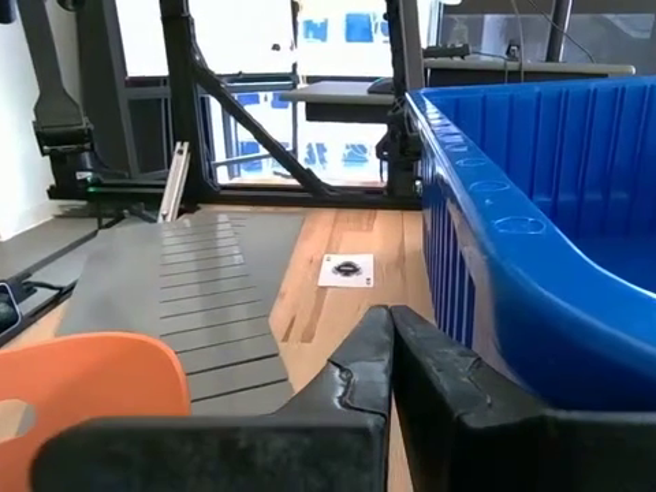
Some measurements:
Would you say pixel [447, 73] sits under 180 centimeters away from the camera?
a: No
b: Yes
b: Yes

Give me the depth of pixel [502, 304].
a: 6.6 centimeters
b: 13.2 centimeters
c: 4.6 centimeters
d: 9.3 centimeters
d: 9.3 centimeters

Can you tell if pixel [444, 416] is closer to the camera than pixel [187, 323]?
a: No
b: Yes
b: Yes

how far away is pixel [331, 310] from pixel [142, 257]
a: 13.8 centimeters
b: 27.6 centimeters
c: 6.8 centimeters
d: 3.4 centimeters
b: 27.6 centimeters

